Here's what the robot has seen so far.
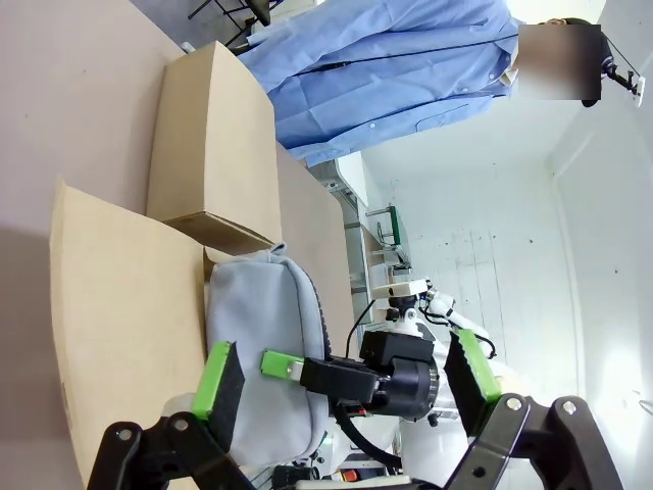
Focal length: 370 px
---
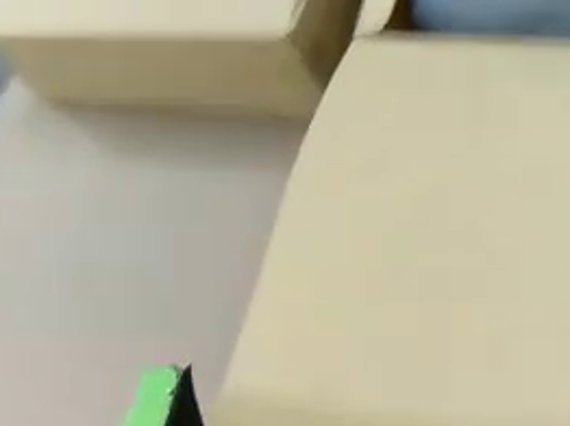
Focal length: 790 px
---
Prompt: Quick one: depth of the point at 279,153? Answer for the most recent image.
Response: ~0.46 metres

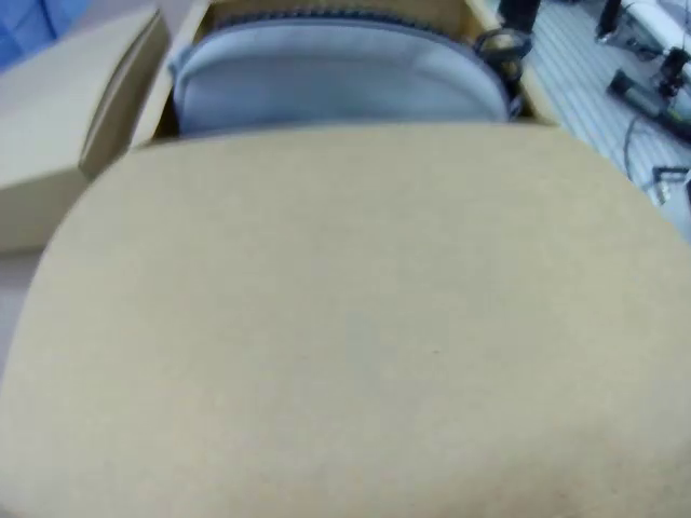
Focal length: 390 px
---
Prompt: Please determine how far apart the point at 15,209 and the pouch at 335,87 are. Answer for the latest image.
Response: ~0.24 metres

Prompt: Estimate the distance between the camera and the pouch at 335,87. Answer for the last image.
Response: ~0.20 metres

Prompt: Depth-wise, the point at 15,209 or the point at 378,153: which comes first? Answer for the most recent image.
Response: the point at 378,153

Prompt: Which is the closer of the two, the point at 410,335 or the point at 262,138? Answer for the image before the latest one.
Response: the point at 410,335

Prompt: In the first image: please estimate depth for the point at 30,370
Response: ~0.22 metres

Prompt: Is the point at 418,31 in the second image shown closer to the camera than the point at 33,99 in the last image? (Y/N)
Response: N

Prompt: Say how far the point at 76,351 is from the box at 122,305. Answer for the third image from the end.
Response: ~0.05 metres

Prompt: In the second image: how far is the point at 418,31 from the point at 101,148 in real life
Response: ~0.24 metres

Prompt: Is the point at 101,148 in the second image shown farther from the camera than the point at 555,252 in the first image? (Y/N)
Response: N

